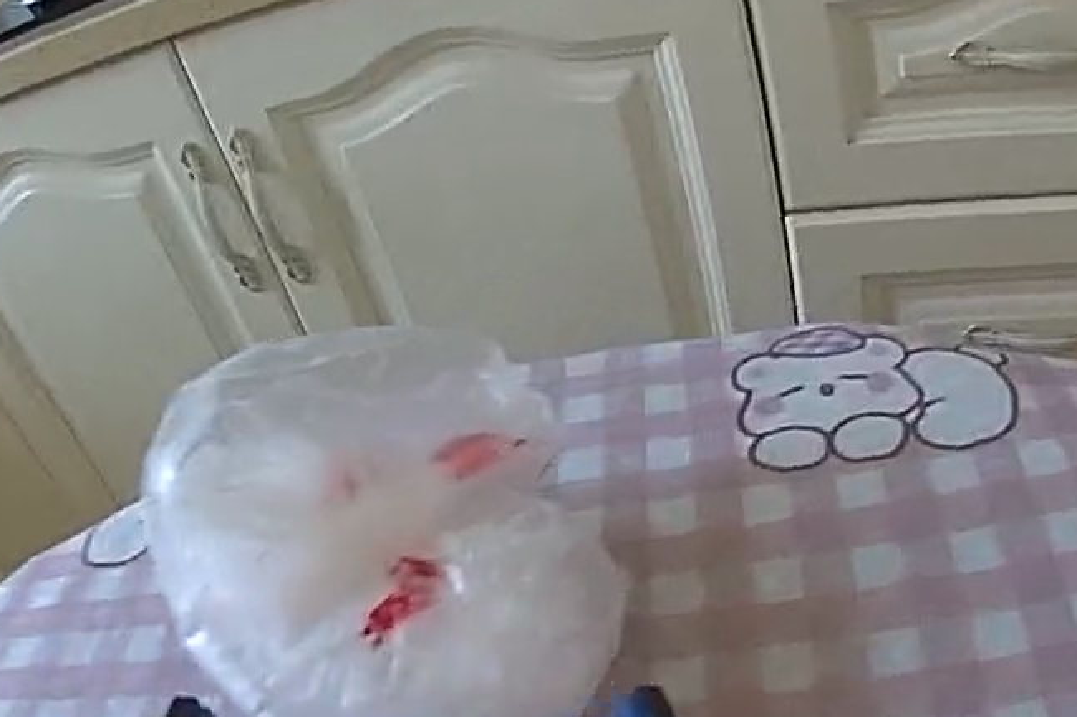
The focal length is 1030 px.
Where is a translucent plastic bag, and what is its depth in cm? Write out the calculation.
Position in the image: (376, 578)
Opposite edges: (182, 640), (542, 486)
Size in pixels = √((542 - 182)² + (640 - 486)²) = 392 px
Physical size ≈ 8.6 cm
Depth = focal length · physical size / size in pixels = 1030 · 8.6 / 392 = 22.6 cm
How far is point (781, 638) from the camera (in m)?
0.212
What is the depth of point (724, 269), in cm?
70.8
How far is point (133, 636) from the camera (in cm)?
28.1
